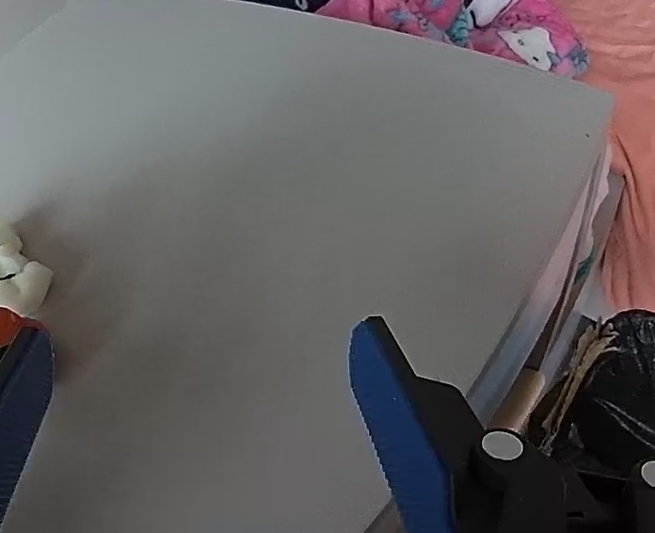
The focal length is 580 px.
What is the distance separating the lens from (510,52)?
1.871ft

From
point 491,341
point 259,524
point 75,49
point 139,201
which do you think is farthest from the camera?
point 75,49

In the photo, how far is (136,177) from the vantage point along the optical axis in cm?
31.1

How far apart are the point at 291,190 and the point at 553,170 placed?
13.1cm

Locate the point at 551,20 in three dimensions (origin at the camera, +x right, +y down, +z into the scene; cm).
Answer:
(28.9, -28.4, 62.6)

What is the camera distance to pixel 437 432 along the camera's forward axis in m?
0.092

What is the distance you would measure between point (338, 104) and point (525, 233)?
13.3 cm

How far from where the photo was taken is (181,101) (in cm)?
34.6

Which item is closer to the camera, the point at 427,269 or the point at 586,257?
the point at 427,269

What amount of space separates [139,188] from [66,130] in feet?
0.326

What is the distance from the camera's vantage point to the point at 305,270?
256 mm

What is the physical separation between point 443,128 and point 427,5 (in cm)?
20.7

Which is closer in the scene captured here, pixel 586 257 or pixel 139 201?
pixel 139 201

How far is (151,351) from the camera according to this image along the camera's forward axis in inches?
9.60

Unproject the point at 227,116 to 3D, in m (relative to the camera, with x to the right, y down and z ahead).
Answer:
(-0.058, -0.088, 0.329)

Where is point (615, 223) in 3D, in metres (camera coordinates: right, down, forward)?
(0.373, -0.042, 0.675)

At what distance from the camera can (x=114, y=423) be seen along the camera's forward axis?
0.225 meters

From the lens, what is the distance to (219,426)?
21.9 centimetres

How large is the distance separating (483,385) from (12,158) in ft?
1.068

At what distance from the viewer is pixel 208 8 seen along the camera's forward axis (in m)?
0.415

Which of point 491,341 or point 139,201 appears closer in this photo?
point 491,341

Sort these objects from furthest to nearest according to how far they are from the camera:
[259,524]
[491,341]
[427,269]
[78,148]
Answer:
[78,148] > [427,269] > [491,341] > [259,524]

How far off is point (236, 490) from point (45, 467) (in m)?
0.085
